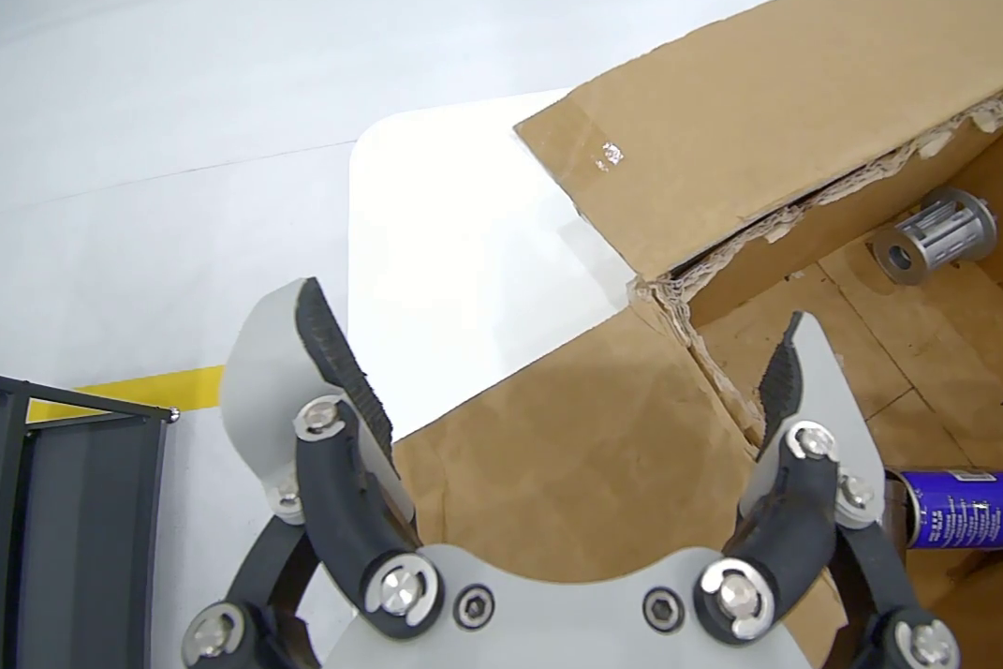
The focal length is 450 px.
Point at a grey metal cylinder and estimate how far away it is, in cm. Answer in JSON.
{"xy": [938, 240], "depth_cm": 28.9}
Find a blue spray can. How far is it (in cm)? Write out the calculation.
Position in the image: (975, 507)
Edges: (979, 550), (980, 473)
Span in the image = sqrt((980 - 979)^2 + (550 - 473)^2) = 77 px
Actual span ≈ 4.2 cm
Depth = focal length * actual span / span in the image = 450 * 4.2 / 77 = 24.5 cm
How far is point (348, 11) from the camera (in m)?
1.44
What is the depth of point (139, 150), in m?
1.27
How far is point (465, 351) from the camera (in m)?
0.32
